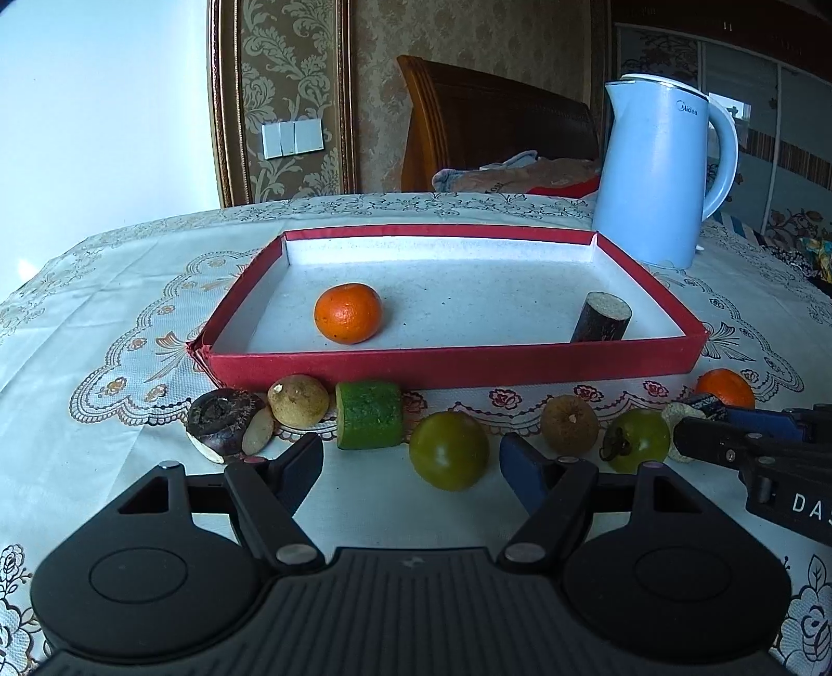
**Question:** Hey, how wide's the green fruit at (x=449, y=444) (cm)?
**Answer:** 3.3

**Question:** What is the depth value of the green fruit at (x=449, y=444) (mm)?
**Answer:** 155

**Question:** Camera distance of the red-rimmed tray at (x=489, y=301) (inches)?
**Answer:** 11.9

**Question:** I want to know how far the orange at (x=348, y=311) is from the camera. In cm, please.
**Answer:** 23.5

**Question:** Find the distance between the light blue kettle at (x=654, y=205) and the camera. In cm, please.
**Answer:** 37.3

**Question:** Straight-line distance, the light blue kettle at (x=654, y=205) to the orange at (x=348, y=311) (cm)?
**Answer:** 38.1

